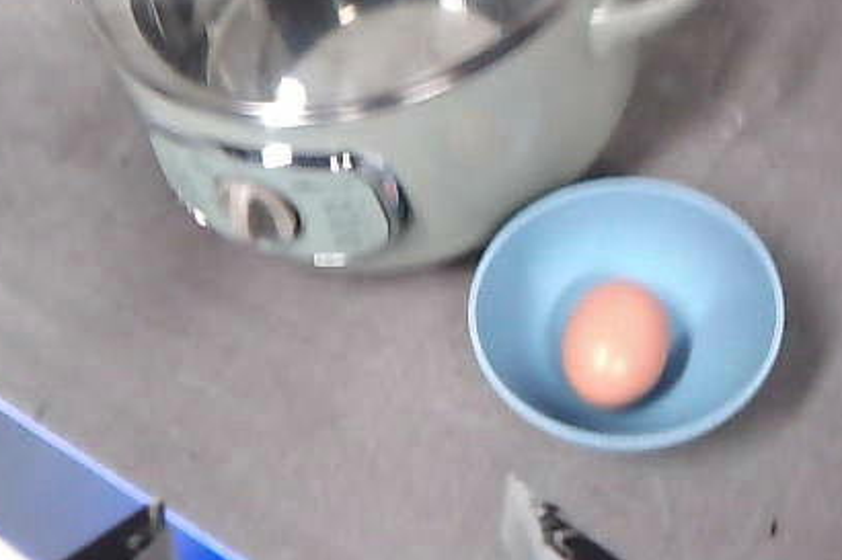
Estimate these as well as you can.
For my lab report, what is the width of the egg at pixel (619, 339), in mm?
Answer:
Just about 43 millimetres.
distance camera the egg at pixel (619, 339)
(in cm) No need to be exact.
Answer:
Depth: 38 centimetres.
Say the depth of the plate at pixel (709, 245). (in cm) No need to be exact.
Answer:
The plate at pixel (709, 245) sits about 39 centimetres away.
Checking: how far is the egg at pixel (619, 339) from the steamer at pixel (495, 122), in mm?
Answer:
They're about 103 millimetres apart.
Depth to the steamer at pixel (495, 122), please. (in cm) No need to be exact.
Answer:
Its depth is about 36 centimetres.
